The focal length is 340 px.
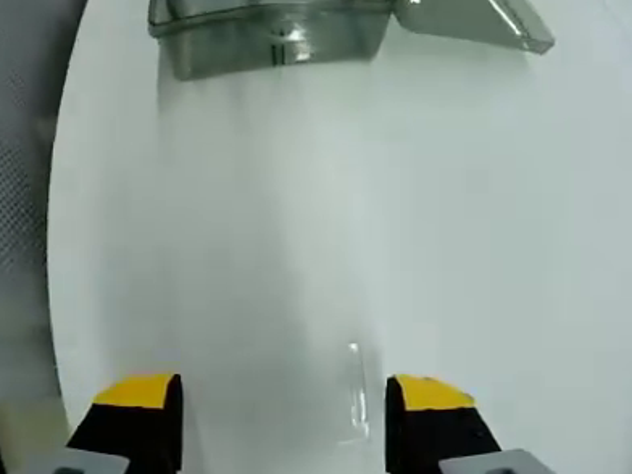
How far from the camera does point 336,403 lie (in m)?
0.132

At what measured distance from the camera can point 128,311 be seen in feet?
0.435

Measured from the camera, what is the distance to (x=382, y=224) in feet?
0.491

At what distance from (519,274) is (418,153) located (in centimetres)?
8.0

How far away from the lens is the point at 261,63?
15.6 cm

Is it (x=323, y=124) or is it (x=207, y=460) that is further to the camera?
(x=323, y=124)

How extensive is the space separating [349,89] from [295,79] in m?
0.028

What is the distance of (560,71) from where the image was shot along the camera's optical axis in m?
0.186

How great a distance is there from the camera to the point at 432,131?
0.162m

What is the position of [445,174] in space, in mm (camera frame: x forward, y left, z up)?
(158, -64, 30)

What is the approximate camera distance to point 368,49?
6.15 inches

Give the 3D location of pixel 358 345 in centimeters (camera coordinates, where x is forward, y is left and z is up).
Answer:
(13.8, -1.8, -4.6)

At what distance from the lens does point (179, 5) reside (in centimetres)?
14.9

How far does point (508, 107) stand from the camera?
0.563ft

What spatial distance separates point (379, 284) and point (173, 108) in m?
0.131

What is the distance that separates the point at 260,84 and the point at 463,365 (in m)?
0.168

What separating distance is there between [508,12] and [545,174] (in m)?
0.112

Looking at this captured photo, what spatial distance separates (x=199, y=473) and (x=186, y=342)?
63mm

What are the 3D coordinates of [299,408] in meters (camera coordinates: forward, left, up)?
(0.131, 0.006, -0.072)

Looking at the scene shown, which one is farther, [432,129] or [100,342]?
[432,129]
